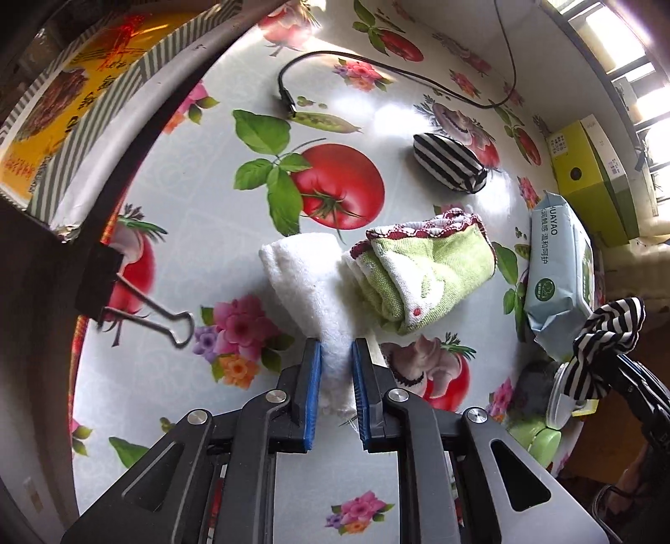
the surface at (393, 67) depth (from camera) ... 20 cm.
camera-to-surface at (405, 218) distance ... 18 cm.
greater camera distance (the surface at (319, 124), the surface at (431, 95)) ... The surface at (431, 95).
